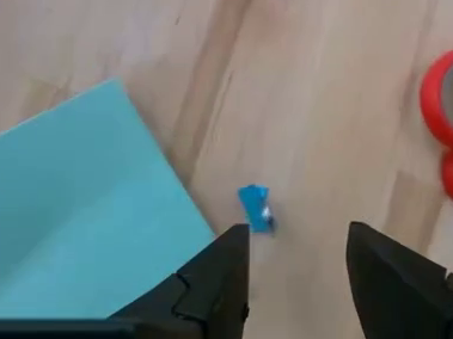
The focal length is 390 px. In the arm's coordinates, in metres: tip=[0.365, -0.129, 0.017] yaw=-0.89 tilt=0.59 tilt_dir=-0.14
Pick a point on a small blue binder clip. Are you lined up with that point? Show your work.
Small blue binder clip: pixel (257, 210)
Where the gripper would land: (263, 234)
Gap right in the picture ≈ -0.002 m
Gap up in the picture ≈ 0.008 m
Picture right, in the arm's axes = (cos(yaw), sin(yaw)) = (cos(-0.89), sin(-0.89)) = (0.629, -0.777)
Picture up, in the arm's axes = (-sin(yaw), cos(yaw)) = (0.777, 0.629)
Move = gap right · picture right + gap up · picture up = -0.002 · (0.629, -0.777) + 0.008 · (0.777, 0.629) = (0.005, 0.007) m
New position = tip + move = (0.365, -0.129) + (0.005, 0.007) = (0.370, -0.122) m
Length of the move = √(0.005² + 0.007²) = 0.009 m
Lined up (within 0.02 m)? 0.009 < 0.02, so yes
